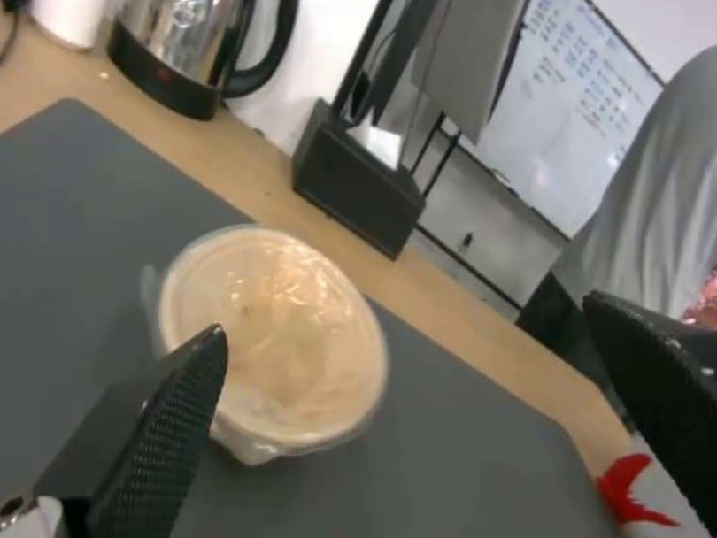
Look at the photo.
### camera to the spot at (x=616, y=100) distance pls
Measure in mm. Answer in a sentence.
The distance between the lens and the spot at (x=616, y=100) is 2538 mm.

### Who is nearer to the camera, the spot at (x=490, y=250) or the spot at (x=22, y=480)? Answer in a sentence.
Weighing the spot at (x=490, y=250) against the spot at (x=22, y=480) for camera distance, the nearer is the spot at (x=22, y=480).

### Report the depth value at the spot at (x=499, y=340). Measure in mm. Answer in a sentence.
In this image, the depth of the spot at (x=499, y=340) is roughly 819 mm.

### Please estimate how far the spot at (x=373, y=236) lies from the spot at (x=446, y=48). Measure in mm. Answer in a sentence.
The real-world distance between the spot at (x=373, y=236) and the spot at (x=446, y=48) is approximately 1299 mm.

### How far does the camera sit from the spot at (x=10, y=275)? Measure in mm. Answer in a sentence.
Relative to the camera, the spot at (x=10, y=275) sits at a depth of 295 mm.

### Of the two, the spot at (x=373, y=236) and the spot at (x=446, y=48), which is closest to the camera? Answer in a sentence.
Of the spot at (x=446, y=48) and the spot at (x=373, y=236), the one nearer the lens is the spot at (x=373, y=236).

